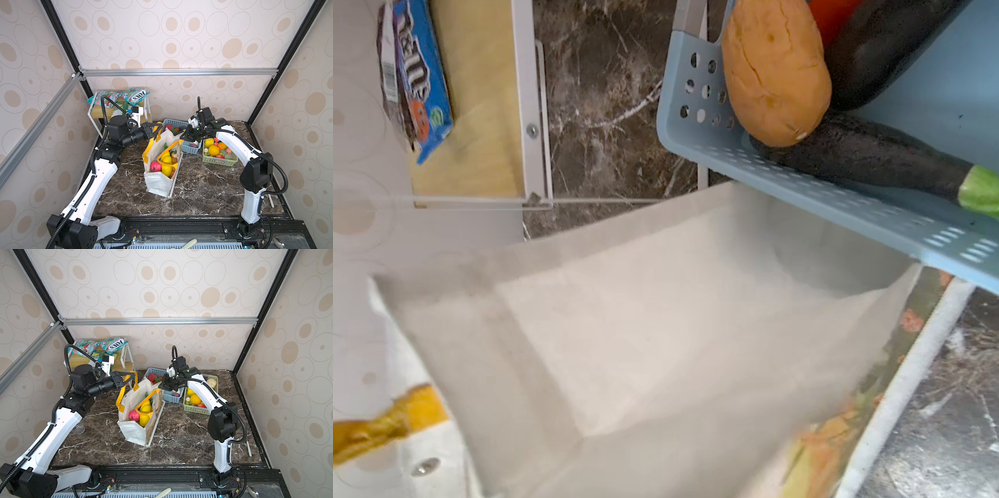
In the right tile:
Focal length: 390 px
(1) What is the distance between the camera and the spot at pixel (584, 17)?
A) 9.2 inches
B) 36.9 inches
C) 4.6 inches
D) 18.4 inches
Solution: D
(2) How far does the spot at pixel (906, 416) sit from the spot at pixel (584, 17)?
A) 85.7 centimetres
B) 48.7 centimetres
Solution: B
